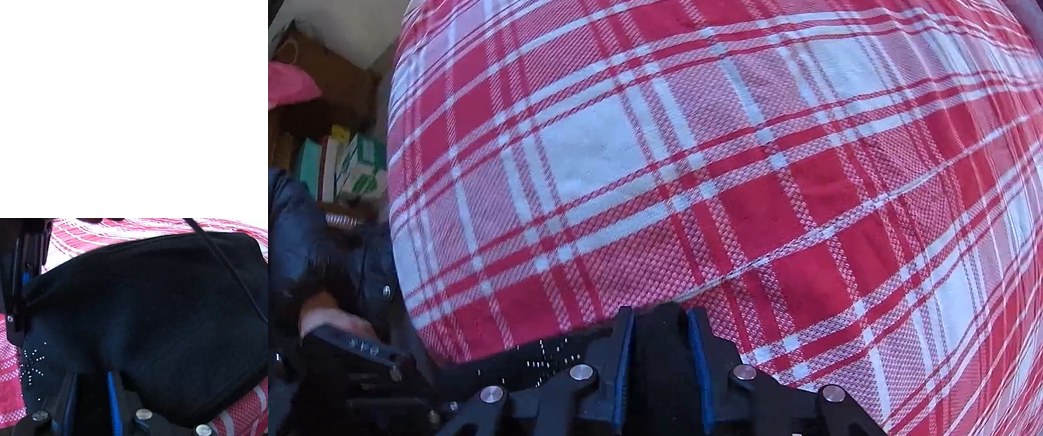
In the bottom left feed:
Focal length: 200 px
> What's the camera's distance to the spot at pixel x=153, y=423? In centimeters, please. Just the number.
7.3
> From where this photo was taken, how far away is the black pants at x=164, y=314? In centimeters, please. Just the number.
13.0
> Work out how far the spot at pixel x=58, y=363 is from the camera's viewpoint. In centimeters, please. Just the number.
11.8
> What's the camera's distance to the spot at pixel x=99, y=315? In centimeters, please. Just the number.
13.0
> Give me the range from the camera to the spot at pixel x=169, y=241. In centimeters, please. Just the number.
16.2
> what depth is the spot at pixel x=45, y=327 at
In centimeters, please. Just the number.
12.8
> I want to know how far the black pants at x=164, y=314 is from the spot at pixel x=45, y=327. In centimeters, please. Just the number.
8.2
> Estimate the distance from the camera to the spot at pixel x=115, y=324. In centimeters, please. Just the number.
12.7
